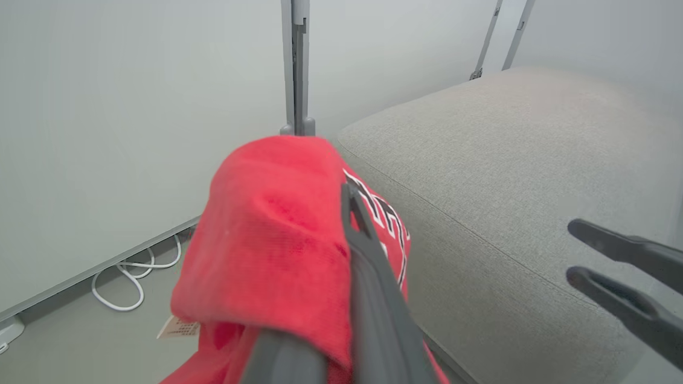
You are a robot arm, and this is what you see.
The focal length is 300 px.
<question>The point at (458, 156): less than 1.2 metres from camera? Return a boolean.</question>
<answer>True</answer>
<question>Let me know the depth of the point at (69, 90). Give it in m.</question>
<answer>That's 0.436 metres.</answer>
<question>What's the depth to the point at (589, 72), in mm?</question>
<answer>The camera is 1068 millimetres from the point at (589, 72).</answer>
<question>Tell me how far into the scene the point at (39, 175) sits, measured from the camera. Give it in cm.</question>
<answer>The depth is 46.6 centimetres.</answer>
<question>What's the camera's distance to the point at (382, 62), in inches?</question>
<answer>It's about 35.9 inches away.</answer>
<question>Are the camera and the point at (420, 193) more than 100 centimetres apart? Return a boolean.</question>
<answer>False</answer>
